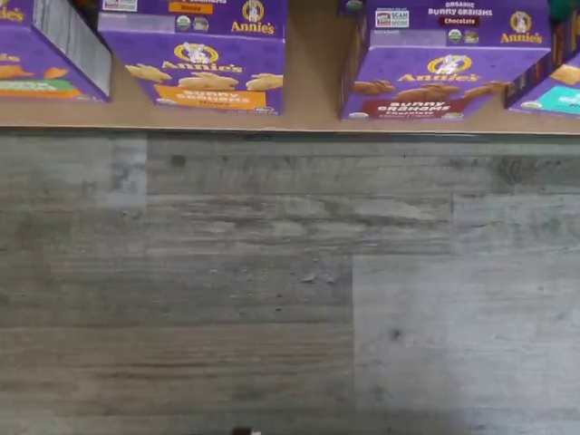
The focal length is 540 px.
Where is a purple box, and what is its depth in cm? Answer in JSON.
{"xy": [208, 54], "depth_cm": 43.1}
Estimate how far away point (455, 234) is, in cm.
66.5
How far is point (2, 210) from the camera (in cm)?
64.5
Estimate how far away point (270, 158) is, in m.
0.663
